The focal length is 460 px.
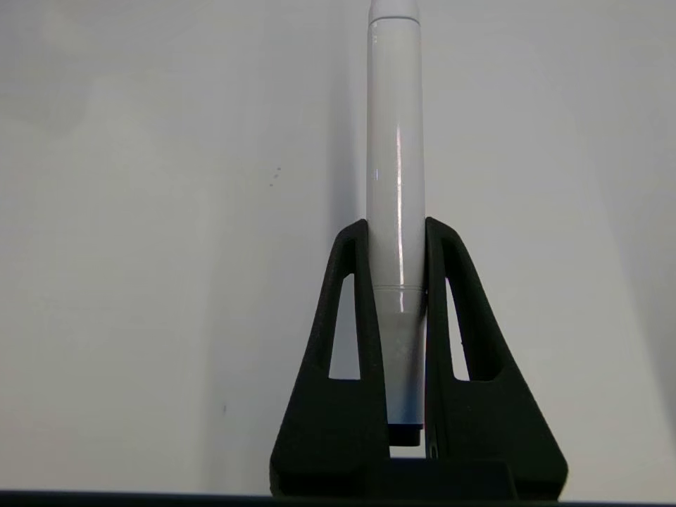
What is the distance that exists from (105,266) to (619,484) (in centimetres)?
29.3

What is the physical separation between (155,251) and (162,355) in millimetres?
62

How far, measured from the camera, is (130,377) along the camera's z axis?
0.237 meters

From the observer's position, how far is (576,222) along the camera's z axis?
28.0cm

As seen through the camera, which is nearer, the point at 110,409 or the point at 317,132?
the point at 110,409

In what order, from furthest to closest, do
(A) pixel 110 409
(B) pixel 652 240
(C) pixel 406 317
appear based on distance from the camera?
(B) pixel 652 240 → (A) pixel 110 409 → (C) pixel 406 317

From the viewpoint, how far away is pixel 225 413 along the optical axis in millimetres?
231

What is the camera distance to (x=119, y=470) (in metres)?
0.219

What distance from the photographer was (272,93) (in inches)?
12.32

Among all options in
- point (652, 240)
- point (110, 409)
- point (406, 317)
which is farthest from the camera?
point (652, 240)

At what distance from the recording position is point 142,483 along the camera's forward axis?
0.714 feet

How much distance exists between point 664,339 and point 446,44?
24.3cm

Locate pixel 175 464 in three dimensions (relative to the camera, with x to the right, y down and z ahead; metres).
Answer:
(-0.079, 0.102, 0.221)

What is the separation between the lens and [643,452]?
224 millimetres

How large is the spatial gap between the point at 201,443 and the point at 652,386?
238 mm

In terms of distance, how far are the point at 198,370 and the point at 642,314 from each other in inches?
9.84

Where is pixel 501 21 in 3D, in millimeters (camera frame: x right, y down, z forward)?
(126, -179, 346)

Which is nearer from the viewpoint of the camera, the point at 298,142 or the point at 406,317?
the point at 406,317

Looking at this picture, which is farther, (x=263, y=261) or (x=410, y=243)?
(x=263, y=261)

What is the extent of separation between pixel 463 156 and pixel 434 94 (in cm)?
5.2

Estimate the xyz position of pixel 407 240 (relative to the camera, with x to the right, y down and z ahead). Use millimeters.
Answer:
(21, -4, 134)

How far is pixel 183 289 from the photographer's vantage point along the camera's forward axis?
25.7cm

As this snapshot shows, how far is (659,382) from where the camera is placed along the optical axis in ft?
0.782
